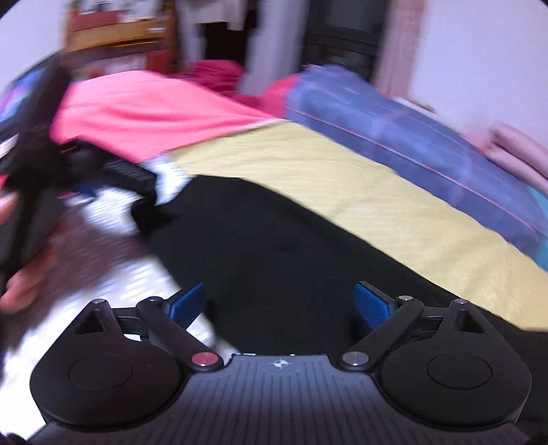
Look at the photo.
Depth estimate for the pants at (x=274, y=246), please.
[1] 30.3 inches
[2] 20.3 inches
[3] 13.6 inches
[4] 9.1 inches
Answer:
[4]
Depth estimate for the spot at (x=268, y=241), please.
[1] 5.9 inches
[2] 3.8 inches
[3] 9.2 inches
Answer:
[3]
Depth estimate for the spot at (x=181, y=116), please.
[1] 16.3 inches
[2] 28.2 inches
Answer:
[1]
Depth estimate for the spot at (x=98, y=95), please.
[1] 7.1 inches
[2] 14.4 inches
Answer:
[2]
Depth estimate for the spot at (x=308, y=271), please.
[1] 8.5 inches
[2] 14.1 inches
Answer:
[1]
